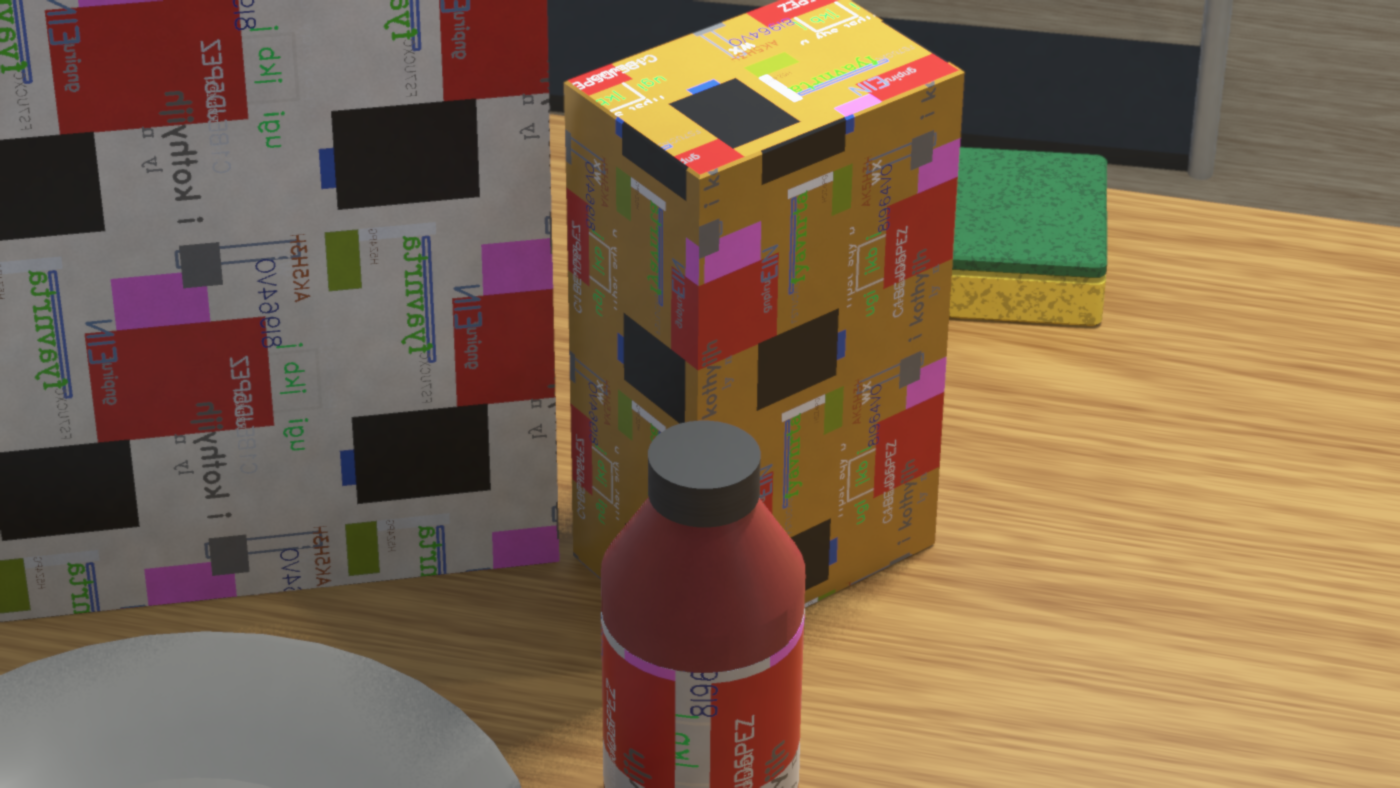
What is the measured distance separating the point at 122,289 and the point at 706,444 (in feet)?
0.62

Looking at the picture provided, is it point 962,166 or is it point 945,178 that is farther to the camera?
point 962,166

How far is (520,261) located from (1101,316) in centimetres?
26.0

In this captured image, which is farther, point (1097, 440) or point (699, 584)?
point (1097, 440)

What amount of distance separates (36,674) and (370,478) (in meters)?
0.12

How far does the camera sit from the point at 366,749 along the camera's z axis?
971 millimetres

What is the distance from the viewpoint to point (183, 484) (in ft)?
3.33

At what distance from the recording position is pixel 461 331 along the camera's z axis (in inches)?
39.45

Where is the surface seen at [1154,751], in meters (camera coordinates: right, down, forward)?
(0.134, 0.106, 0.992)

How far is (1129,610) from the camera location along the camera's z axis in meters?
1.04

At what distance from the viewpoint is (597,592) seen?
1049 millimetres

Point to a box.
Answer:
(767, 274)

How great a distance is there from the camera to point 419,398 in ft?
3.33

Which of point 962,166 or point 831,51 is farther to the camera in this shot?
point 962,166

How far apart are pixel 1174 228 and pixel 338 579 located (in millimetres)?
353

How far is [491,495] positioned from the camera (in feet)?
3.41

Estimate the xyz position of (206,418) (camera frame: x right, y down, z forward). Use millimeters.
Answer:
(-148, 7, 1004)

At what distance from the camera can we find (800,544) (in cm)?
102.6
